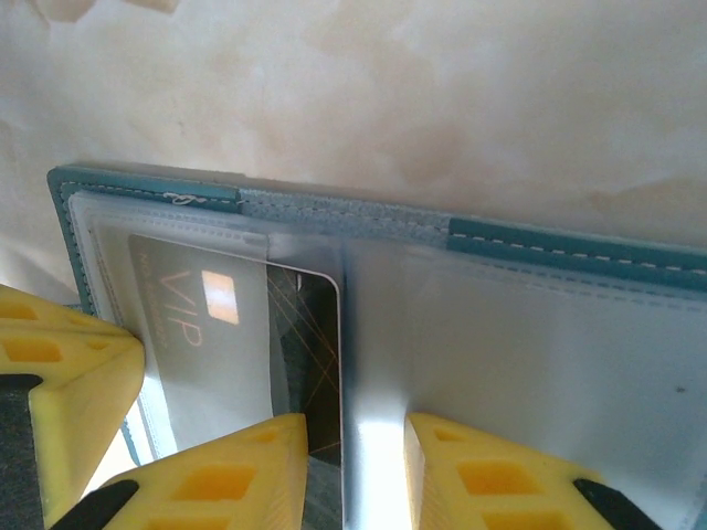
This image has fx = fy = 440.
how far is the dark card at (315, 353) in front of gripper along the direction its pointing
0.008 m
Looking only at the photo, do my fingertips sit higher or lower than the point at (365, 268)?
lower
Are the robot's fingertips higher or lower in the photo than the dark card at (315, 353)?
lower
